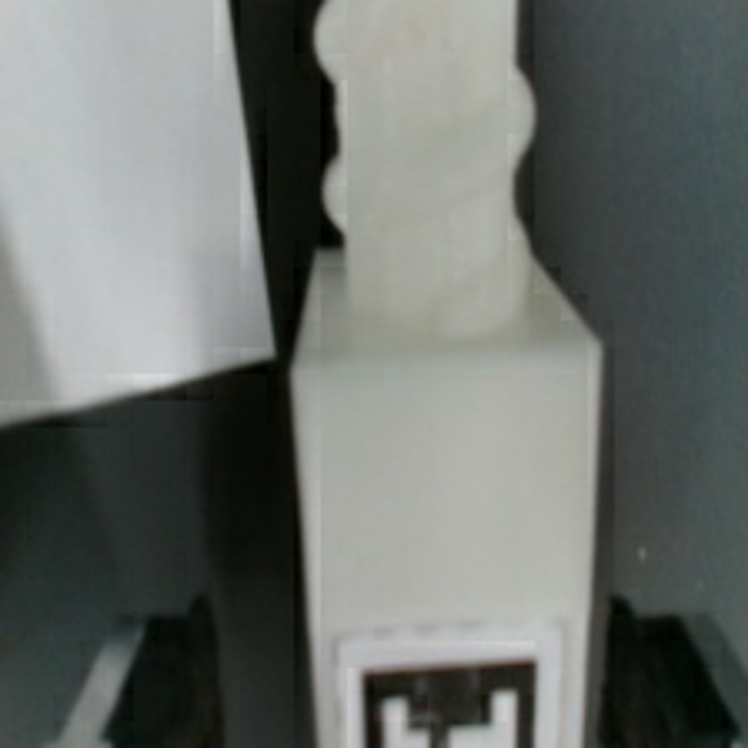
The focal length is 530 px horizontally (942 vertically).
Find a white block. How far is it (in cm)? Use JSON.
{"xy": [445, 485], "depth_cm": 5.6}
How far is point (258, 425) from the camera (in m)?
0.087
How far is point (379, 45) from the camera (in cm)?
5.3
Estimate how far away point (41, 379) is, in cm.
8.4
